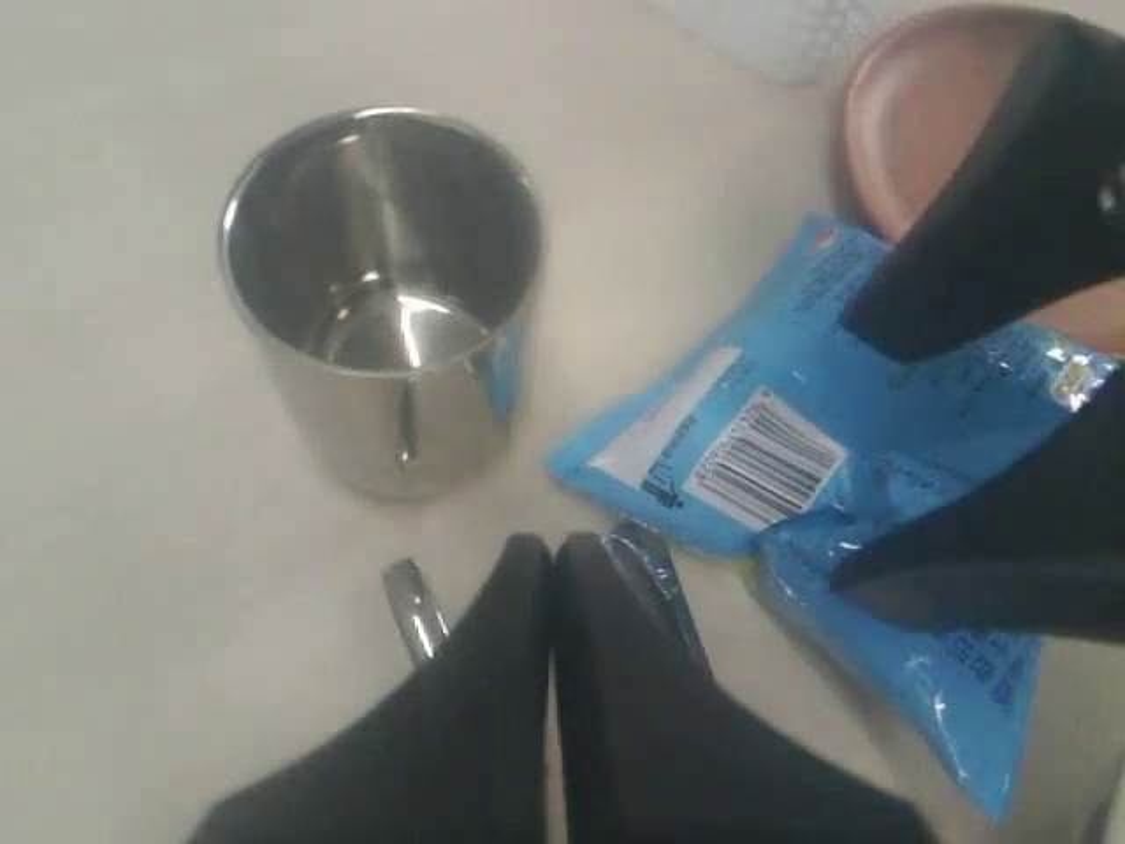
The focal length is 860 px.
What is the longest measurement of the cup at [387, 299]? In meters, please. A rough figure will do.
0.09 meters
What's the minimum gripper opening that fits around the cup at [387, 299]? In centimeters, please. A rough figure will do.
6 centimeters
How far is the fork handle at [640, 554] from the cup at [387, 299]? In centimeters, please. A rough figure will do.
10 centimeters
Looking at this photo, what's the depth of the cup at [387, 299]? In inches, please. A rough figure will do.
9 inches
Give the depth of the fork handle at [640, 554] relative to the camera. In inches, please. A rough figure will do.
9 inches
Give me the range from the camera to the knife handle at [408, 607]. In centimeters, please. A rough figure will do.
22 centimeters
